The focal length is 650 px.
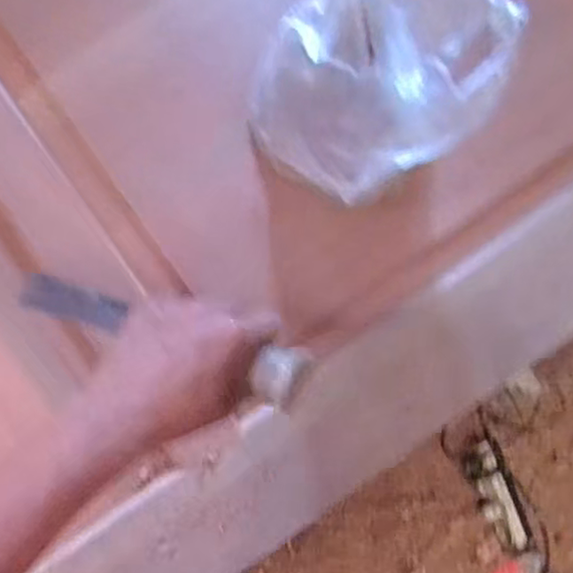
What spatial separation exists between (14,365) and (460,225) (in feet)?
1.401

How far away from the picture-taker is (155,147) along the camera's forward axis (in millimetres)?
616

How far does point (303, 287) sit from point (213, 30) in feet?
0.849

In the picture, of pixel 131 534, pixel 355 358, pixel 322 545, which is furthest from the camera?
pixel 322 545

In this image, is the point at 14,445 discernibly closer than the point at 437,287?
Yes

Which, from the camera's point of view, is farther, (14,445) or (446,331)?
(446,331)

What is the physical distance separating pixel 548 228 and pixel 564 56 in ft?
0.554

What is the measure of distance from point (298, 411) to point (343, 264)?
14.0 cm

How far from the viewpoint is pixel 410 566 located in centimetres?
139.3

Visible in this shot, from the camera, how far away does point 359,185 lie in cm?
57.4

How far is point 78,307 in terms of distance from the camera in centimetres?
48.0

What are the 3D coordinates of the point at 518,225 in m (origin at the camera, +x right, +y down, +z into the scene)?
(0.212, -0.053, 0.655)

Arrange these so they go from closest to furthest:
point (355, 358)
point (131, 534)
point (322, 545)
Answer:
point (131, 534)
point (355, 358)
point (322, 545)

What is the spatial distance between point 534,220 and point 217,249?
0.981ft

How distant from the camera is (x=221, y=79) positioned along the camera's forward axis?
2.086ft

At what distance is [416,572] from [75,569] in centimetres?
105.8

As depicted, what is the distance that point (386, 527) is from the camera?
1.377 metres

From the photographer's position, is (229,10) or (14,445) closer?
(14,445)

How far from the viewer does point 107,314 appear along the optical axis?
1.555 ft

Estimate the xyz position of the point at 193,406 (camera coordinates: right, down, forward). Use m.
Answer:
(-0.056, 0.072, 0.382)

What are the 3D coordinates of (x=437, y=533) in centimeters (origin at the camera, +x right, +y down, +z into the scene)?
(32.5, 53.6, 141.0)

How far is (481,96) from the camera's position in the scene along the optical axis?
542 millimetres

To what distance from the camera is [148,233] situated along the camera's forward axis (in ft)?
1.942
